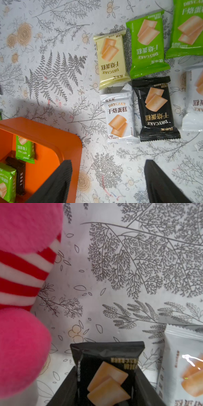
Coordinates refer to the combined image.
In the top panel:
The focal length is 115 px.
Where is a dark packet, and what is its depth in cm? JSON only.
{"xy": [19, 173], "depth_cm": 24.9}
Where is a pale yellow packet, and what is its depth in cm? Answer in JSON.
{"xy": [111, 58], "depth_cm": 18.0}
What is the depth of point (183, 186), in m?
0.171
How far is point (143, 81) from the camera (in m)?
0.174
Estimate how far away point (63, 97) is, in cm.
22.9
